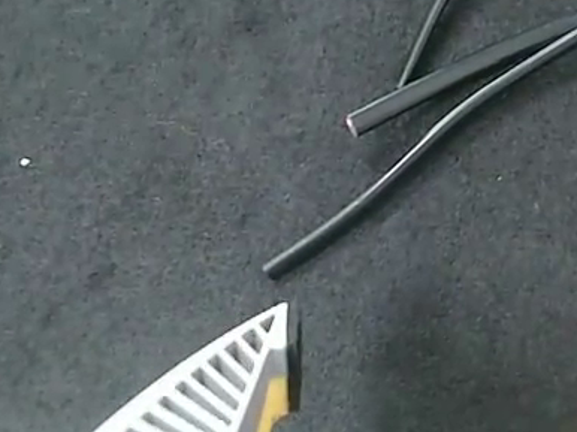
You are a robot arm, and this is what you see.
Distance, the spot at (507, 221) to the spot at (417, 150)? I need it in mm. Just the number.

26

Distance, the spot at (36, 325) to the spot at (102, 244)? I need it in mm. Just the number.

25

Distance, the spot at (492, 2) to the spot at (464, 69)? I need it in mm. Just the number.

19

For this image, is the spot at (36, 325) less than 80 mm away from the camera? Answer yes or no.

no

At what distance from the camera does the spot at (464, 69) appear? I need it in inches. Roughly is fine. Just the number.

6

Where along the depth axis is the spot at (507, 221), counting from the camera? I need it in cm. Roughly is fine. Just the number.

15

